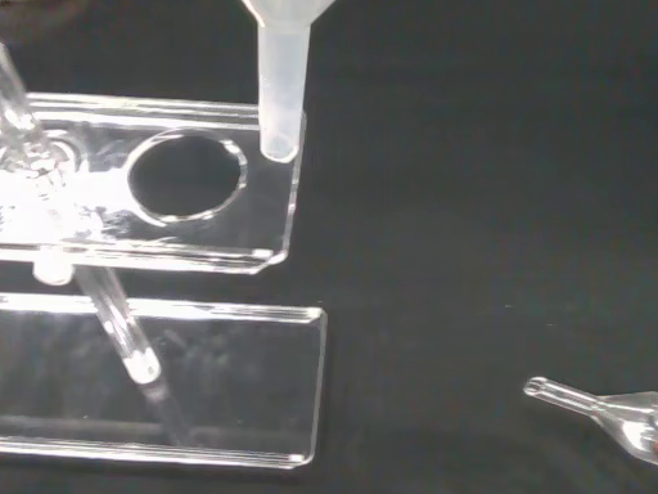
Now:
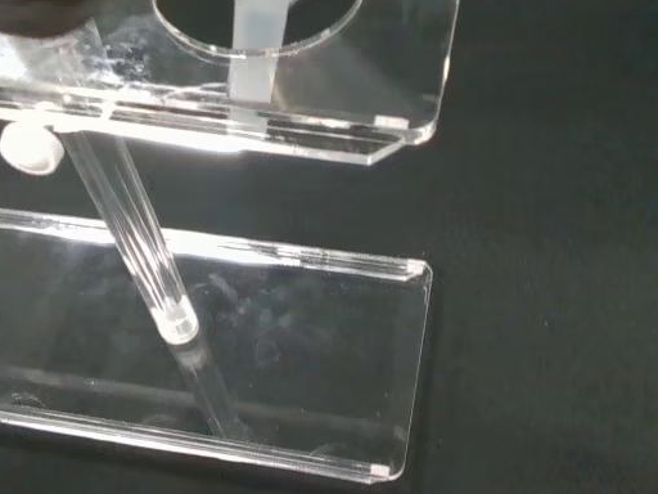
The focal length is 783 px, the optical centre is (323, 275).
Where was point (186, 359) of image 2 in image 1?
[152, 394]
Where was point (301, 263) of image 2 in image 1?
[231, 316]
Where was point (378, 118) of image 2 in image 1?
[255, 251]
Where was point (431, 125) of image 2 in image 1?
[283, 253]
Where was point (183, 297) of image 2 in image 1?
[147, 349]
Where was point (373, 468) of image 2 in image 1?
[291, 457]
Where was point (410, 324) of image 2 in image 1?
[312, 354]
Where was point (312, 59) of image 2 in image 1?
[218, 219]
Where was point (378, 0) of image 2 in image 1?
[253, 180]
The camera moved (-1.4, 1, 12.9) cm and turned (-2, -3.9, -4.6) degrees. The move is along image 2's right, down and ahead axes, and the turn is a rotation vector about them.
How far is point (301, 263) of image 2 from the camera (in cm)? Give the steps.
Same point in image 1: (231, 316)
Lens distortion: small
Corrected for the turn = (231, 316) rotated by (2, 3.9, 4.6) degrees = (283, 283)
Shift in y = 283 - 263 = 20 px
Pixels from centre = 283 - 275 = 8 px
Depth = (focal length · move down - pixels from centre · move ahead) / shift = (783 · 1 - 8 · 12.9) / 20 = (783 - 103.2) / 20 = 679.8 / 20 = 34.0 cm
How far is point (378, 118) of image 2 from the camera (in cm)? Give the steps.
Same point in image 1: (255, 251)
Lens distortion: small
Corrected for the turn = (255, 251) rotated by (2, 3.9, 4.6) degrees = (312, 221)
Shift in y = 221 - 118 = 103 px
Pixels from centre = 221 - 275 = -54 px
Depth = (focal length · move down - pixels from centre · move ahead) / shift = (783 · 1 - (-54) · 12.9) / 103 = (783 - (-696.6)) / 103 = 1479.6 / 103 = 14.4 cm
